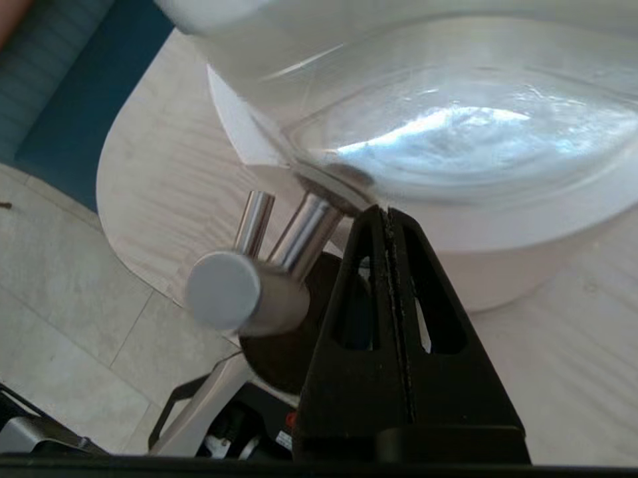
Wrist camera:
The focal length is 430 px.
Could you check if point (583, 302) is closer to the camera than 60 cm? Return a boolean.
True
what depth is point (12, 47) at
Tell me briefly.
Approximately 94.4 cm.
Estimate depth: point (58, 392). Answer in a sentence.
The camera is 132.8 cm from point (58, 392).
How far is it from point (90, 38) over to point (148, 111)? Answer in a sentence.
I'd say 72.1 cm.
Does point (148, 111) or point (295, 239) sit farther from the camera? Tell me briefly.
Point (148, 111), by depth.
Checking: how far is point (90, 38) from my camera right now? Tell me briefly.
104.3 cm.
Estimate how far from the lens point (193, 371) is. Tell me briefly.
120.0 cm, roughly.
